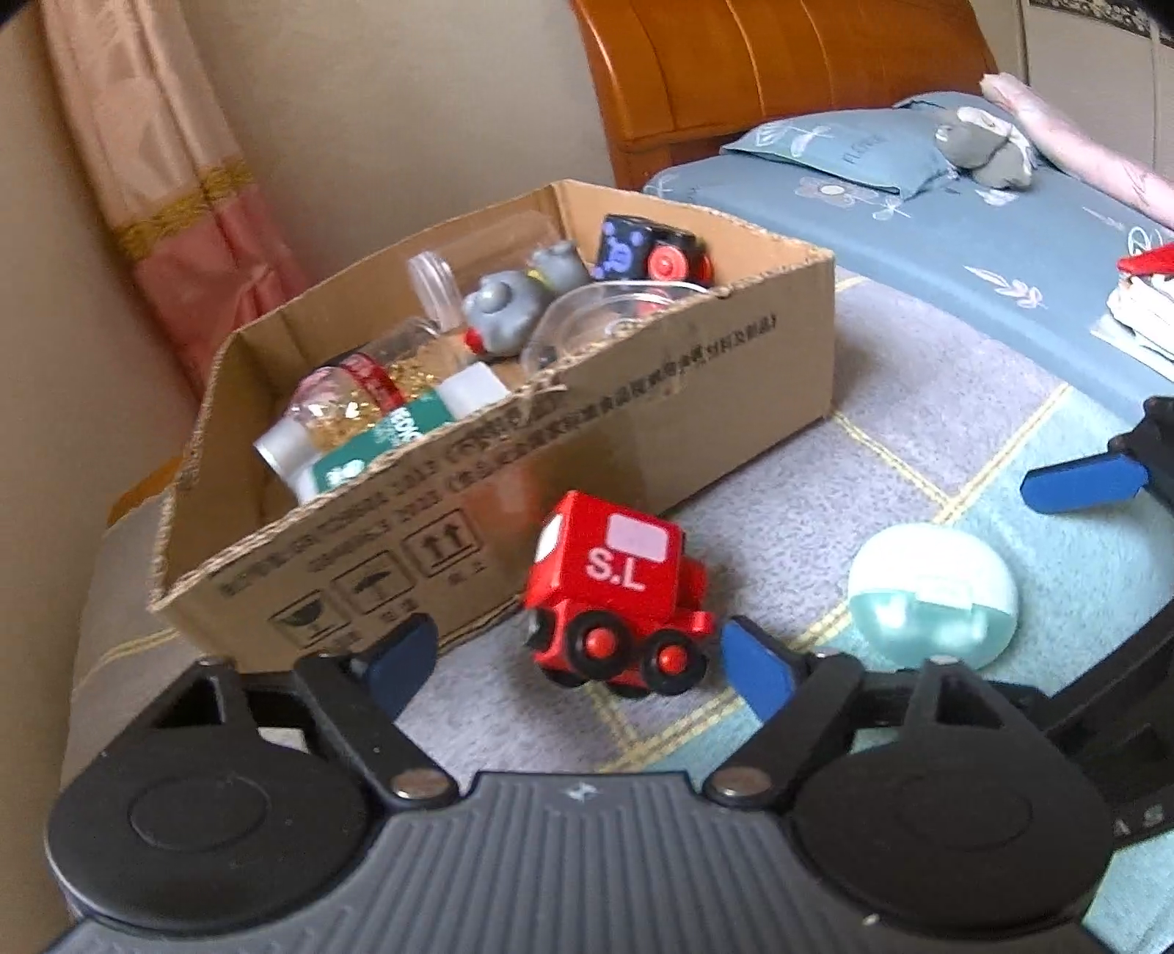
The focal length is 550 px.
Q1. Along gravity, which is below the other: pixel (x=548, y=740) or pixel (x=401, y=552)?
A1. pixel (x=548, y=740)

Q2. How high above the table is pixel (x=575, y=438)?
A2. 0.057m

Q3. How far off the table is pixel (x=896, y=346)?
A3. 0.000m

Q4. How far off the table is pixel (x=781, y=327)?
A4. 0.060m

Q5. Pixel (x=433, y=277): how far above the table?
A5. 0.051m

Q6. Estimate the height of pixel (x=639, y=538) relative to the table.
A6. 0.040m

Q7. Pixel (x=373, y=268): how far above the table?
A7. 0.058m

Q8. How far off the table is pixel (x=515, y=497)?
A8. 0.048m

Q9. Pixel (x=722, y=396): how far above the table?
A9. 0.044m

